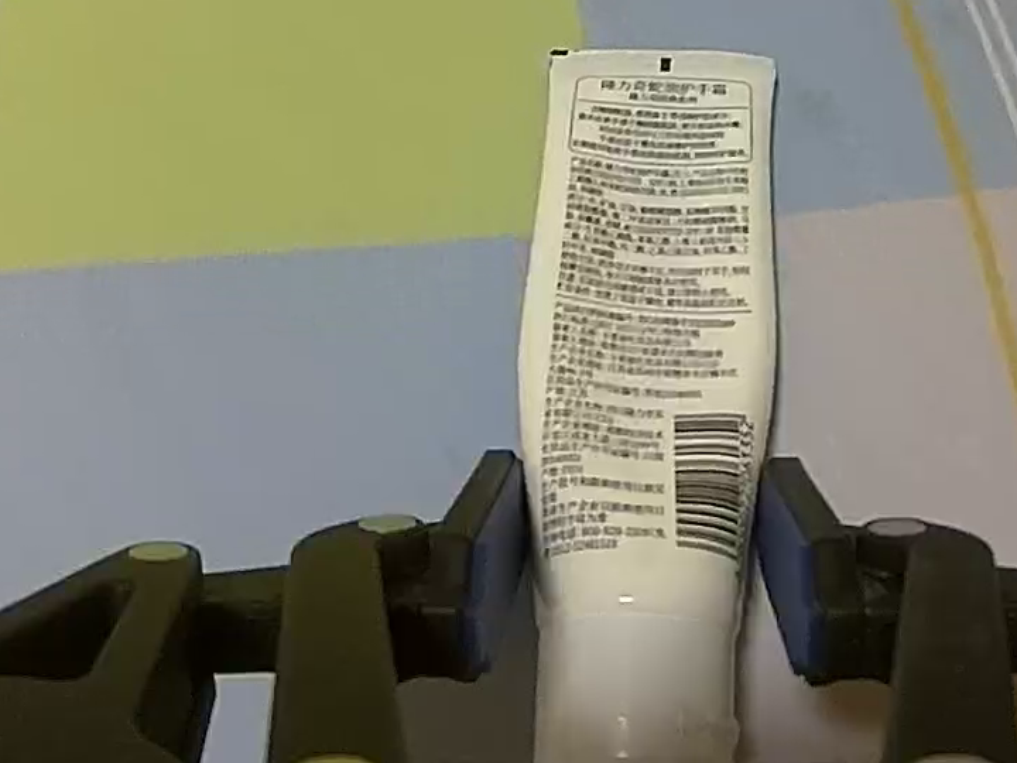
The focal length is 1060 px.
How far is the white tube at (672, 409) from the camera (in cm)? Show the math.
Physical size: about 3.9 cm
Edge pixels: (521, 409), (769, 409)
Apparent size = 769 - 521 = 248 px
Distance = focal length * physical size / apparent size = 1060 * 3.9 / 248 = 16.7 cm
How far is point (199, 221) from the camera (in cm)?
19.8
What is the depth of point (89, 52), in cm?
21.9
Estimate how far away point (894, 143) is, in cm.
20.9
